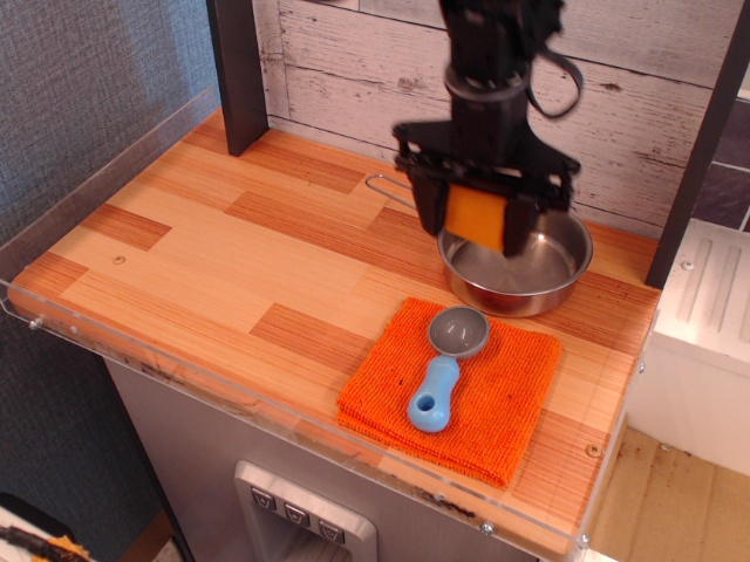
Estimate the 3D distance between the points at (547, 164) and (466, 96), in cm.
6.0
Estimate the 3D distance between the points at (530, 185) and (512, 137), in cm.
2.7
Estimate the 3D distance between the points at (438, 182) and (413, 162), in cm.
1.8
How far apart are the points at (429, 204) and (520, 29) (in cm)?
12.3
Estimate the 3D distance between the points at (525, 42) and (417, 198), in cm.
11.9
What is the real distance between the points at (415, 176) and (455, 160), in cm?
2.4
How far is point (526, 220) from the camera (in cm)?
38.3
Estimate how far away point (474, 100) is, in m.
0.334
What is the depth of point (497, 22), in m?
0.307
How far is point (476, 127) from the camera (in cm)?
35.6
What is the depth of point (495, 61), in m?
0.322
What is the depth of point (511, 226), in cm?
39.2
